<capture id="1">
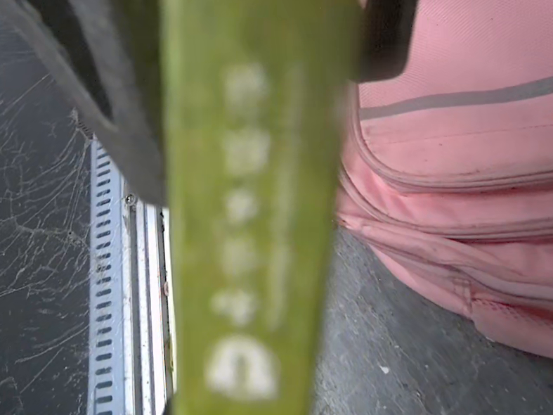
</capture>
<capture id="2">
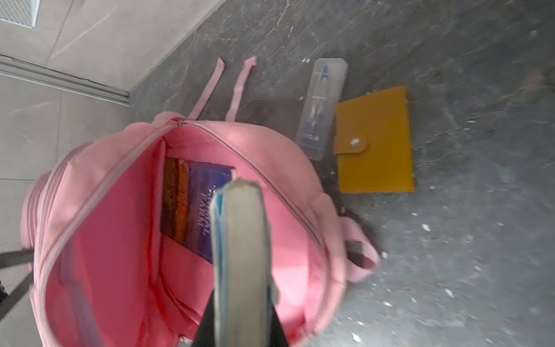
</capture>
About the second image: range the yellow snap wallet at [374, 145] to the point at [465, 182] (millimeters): 84
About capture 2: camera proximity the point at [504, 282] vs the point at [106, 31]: point at [504, 282]
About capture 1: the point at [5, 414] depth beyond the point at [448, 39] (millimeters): 108
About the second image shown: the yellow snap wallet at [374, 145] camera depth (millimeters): 306
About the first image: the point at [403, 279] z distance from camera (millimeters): 353
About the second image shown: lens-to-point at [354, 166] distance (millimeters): 318
